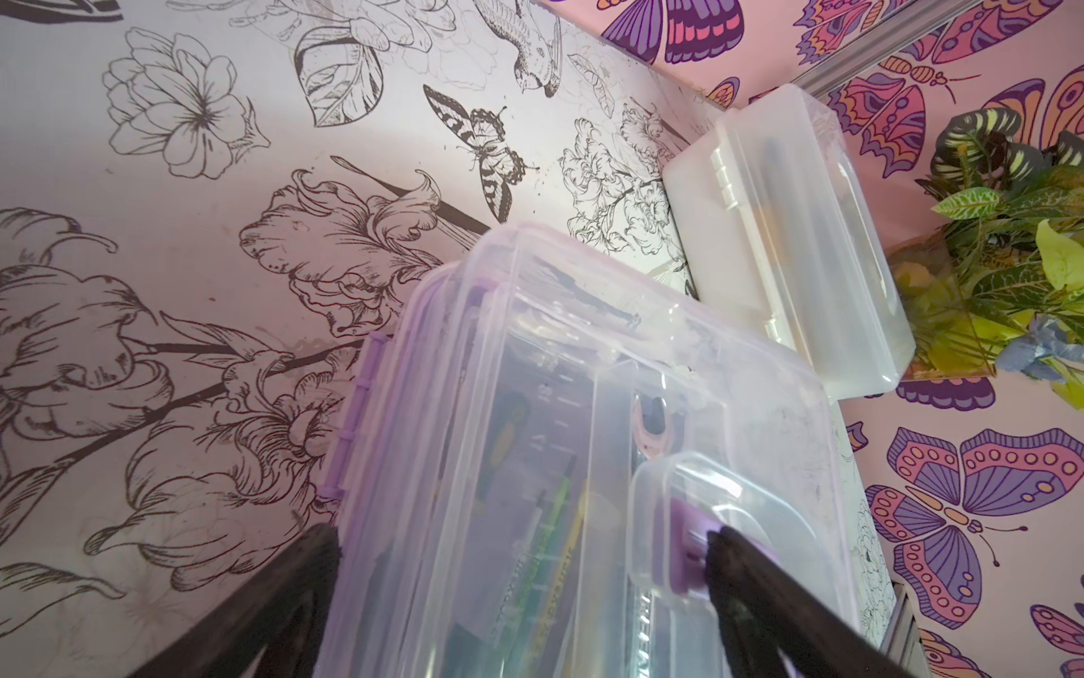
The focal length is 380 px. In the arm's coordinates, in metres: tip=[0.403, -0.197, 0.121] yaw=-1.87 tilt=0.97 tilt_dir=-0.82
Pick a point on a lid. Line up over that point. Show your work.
Lid: pixel (788, 266)
Spot straight below the gripper: (387, 511)
Error right in the picture ≈ 0.299 m
Error up in the picture ≈ 0.175 m
Picture right, in the arm's axes = (cos(yaw), sin(yaw)) = (cos(-1.87), sin(-1.87)) = (-0.295, -0.956)
Picture up, in the arm's axes = (-sin(yaw), cos(yaw)) = (0.956, -0.295)
Move = error right × picture right + error up × picture up = 0.299 × (-0.295, -0.956) + 0.175 × (0.956, -0.295) = (0.079, -0.337) m
New position = tip + move = (0.403, -0.197) + (0.079, -0.337) = (0.482, -0.534) m
Length of the move = √(0.079² + (-0.337)²) = 0.346 m
Already lined up (within 0.02 m)? 0.346 ≥ 0.02, so no
